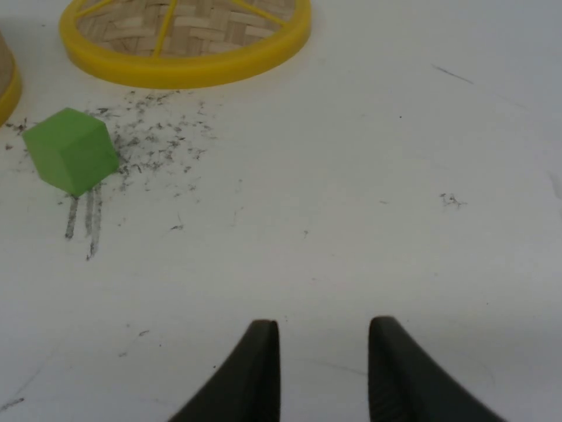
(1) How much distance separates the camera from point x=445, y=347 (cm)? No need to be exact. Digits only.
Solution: 23
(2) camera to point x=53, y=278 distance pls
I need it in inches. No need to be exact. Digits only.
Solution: 11
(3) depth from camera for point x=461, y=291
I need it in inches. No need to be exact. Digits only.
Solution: 10
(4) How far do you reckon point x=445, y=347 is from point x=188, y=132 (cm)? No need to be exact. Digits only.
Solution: 22
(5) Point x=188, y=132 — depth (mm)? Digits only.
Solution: 369
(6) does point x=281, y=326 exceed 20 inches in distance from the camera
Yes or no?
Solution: no
